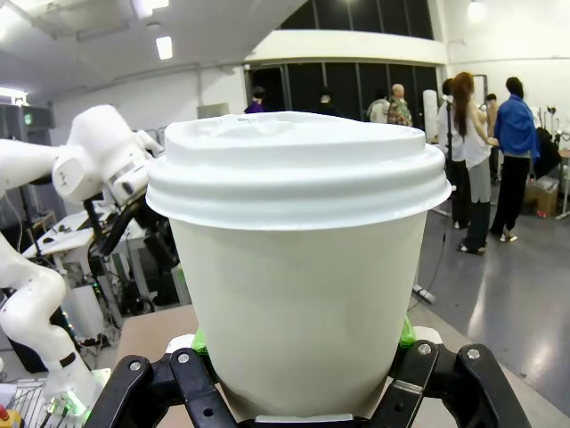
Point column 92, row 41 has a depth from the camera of 2.7 meters.
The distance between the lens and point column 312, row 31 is 5.8 meters.
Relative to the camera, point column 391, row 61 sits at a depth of 6.3 meters.
